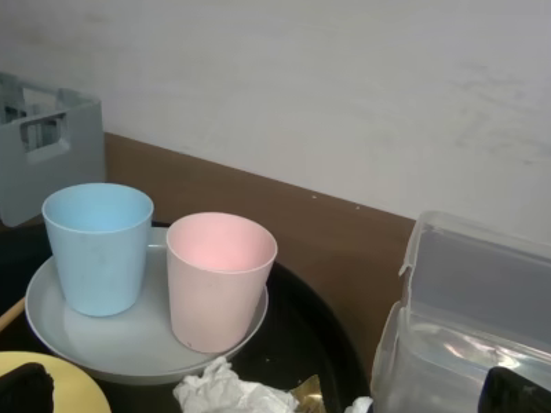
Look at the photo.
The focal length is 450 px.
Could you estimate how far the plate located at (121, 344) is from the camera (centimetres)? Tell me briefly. Maybe 32.9 centimeters.
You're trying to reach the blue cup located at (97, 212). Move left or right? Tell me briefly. Left, as far as I can tell.
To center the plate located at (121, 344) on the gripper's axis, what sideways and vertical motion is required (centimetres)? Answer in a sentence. The in-plane displacement from the gripper axis to the plate located at (121, 344) amounts to 10.5 centimeters to the left and 14.6 centimeters down.
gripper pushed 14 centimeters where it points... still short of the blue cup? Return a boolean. True
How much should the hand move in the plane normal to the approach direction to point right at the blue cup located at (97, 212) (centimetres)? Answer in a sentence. It's 13.3 centimeters to the left and 6.7 centimeters down in the gripper's frame.
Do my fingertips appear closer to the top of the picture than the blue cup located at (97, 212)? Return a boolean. False.
